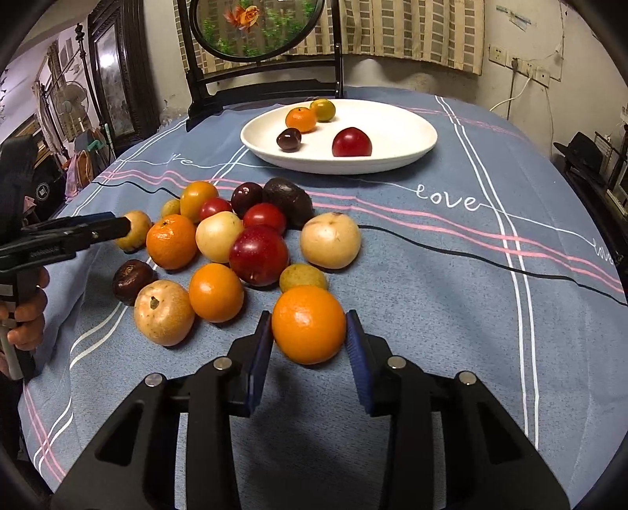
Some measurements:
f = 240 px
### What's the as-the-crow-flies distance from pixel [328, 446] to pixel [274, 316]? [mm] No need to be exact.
72 millimetres

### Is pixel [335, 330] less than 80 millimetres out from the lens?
Nope

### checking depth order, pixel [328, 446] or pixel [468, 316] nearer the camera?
Pixel [328, 446]

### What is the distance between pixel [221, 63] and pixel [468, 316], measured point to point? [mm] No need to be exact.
1349 millimetres

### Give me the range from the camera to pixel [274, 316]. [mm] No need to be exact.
110 millimetres

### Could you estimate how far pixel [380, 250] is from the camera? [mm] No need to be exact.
167 millimetres

